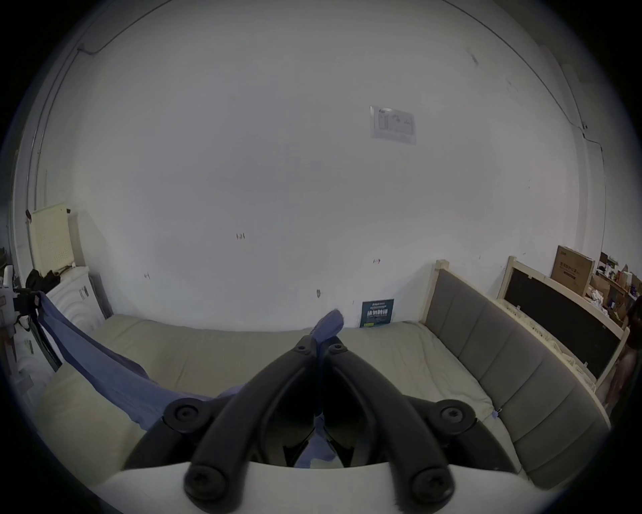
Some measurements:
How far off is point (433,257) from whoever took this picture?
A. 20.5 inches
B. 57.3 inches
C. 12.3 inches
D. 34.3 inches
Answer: D
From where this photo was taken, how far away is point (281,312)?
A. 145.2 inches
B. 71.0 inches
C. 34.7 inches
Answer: C
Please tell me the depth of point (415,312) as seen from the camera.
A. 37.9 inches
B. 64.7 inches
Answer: A
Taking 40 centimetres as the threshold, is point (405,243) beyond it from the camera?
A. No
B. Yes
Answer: B
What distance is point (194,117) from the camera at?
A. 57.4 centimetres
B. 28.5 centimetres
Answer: A
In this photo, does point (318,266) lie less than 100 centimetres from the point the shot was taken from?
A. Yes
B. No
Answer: A
